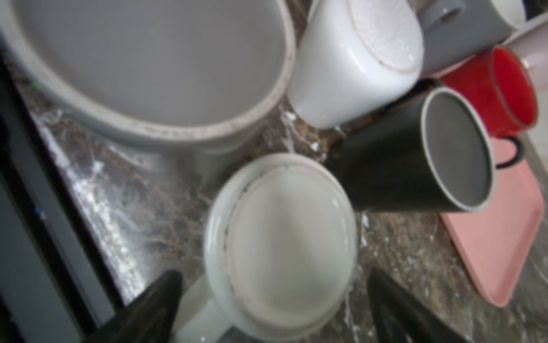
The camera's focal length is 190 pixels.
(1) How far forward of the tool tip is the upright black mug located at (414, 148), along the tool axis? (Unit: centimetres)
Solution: 4.7
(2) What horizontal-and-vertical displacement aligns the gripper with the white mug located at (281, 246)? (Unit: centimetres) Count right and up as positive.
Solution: 0.3, 2.0
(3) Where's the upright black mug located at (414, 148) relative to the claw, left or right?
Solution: right
